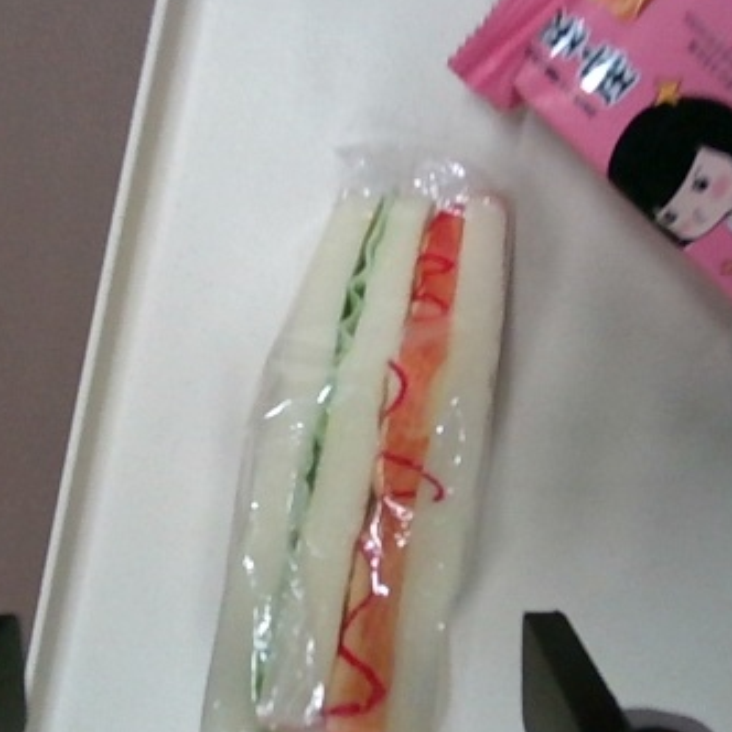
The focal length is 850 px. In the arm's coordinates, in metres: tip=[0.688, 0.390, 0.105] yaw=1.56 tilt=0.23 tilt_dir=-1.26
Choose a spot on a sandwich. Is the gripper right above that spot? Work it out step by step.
Sandwich: at (362, 486)
Going straight down, the gripper lands at: (349, 492)
Gap right in the picture ≈ 0.003 m
Gap up in the picture ≈ 0.001 m
Picture right, in the arm's axes = (cos(yaw), sin(yaw)) = (cos(1.56), sin(1.56)) = (0.011, 1.000)
Picture up, in the arm's axes = (-sin(yaw), cos(yaw)) = (-1.000, 0.011)
Move = gap right × picture right + gap up × picture up = 0.003 × (0.011, 1.000) + 0.001 × (-1.000, 0.011) = (-0.001, 0.003) m
Goal = tip + move = (0.688, 0.390) + (-0.001, 0.003) = (0.687, 0.393) m
Distance to move = √((-0.001)² + 0.003²) = 0.003 m
Lined up (within 0.02 m)? 0.003 < 0.02, so yes
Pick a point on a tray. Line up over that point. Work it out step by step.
Tray: at (653, 528)
Going straight down, the gripper lands at: (349, 492)
Gap right in the picture ≈ 0.079 m
Gap up in the picture ≈ -0.024 m
Picture right, in the arm's axes = (cos(yaw), sin(yaw)) = (cos(1.56), sin(1.56)) = (0.011, 1.000)
Picture up, in the arm's axes = (-sin(yaw), cos(yaw)) = (-1.000, 0.011)
Move = gap right × picture right + gap up × picture up = 0.079 × (0.011, 1.000) + (-0.024) × (-1.000, 0.011) = (0.025, 0.079) m
Goal = tip + move = (0.688, 0.390) + (0.025, 0.079) = (0.713, 0.469) m
Distance to move = √(0.025² + 0.079²) = 0.083 m
Lined up already (within 0.02 m)? 0.083 ≥ 0.02, so no
